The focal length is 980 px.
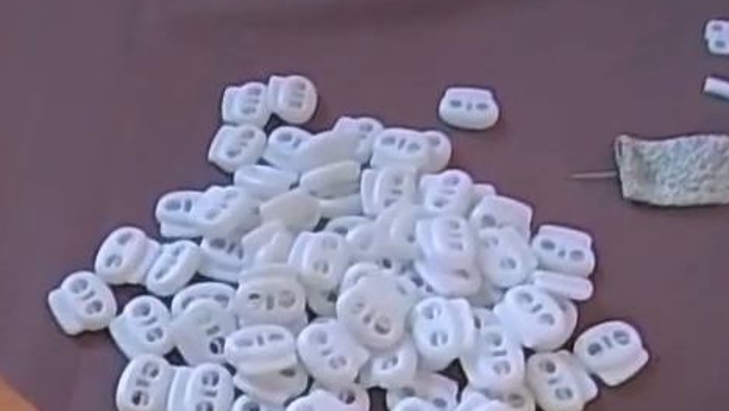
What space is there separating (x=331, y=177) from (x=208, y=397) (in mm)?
93

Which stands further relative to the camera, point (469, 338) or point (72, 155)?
point (72, 155)

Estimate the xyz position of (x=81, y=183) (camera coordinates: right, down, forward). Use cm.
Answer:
(-15.1, -1.2, 52.0)

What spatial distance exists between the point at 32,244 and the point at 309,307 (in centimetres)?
27.9

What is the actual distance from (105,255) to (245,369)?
0.068 meters

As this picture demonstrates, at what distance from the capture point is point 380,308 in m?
0.308

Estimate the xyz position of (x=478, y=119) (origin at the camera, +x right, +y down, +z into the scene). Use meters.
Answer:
(0.044, -0.033, 0.388)

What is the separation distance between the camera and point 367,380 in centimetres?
30.5

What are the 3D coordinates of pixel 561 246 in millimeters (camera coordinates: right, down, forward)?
(68, 14, 343)

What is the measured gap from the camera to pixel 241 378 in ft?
0.984

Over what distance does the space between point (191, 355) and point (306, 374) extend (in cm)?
3.7

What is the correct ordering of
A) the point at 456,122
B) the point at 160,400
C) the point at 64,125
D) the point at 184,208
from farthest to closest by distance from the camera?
the point at 64,125, the point at 456,122, the point at 184,208, the point at 160,400

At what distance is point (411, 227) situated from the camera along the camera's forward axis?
33.4cm

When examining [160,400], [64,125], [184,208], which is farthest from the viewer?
[64,125]

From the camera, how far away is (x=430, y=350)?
30.5cm

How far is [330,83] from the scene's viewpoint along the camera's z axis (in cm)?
45.2

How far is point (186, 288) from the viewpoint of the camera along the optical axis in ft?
1.063

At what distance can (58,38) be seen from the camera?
1.550 ft

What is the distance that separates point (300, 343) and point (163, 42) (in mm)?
192

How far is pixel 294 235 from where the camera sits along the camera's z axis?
0.331m

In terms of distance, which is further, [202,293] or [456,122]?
[456,122]

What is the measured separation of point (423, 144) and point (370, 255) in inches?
2.21

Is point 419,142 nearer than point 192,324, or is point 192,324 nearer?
point 192,324
